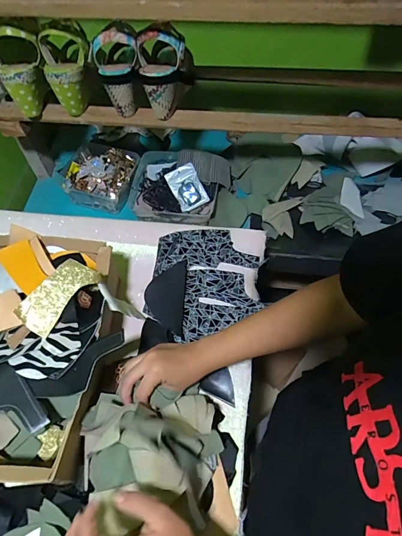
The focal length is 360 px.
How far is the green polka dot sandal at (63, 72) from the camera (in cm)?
64.3
